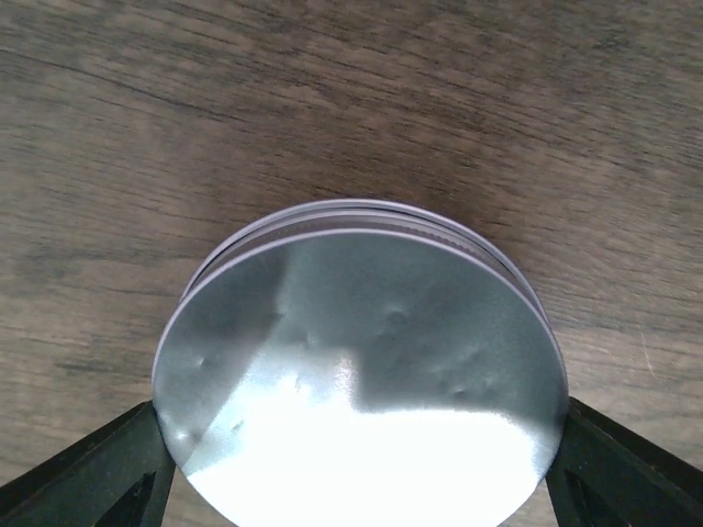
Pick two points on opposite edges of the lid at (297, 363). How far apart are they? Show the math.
Actual span ≈ 7.5 cm
Endpoints: (154, 363), (562, 363)
Span in pixels = 562 − 154 = 408 px
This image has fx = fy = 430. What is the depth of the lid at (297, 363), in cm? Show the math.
Distance = focal length × actual span / span in pixels = 430 × 7.5 / 408 = 7.9 cm
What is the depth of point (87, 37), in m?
0.09
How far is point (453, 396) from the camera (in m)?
0.08
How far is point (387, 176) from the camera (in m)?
0.09
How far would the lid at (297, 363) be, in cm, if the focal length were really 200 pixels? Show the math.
Distance = focal length × actual span / span in pixels = 200 × 7.5 / 408 = 3.7 cm
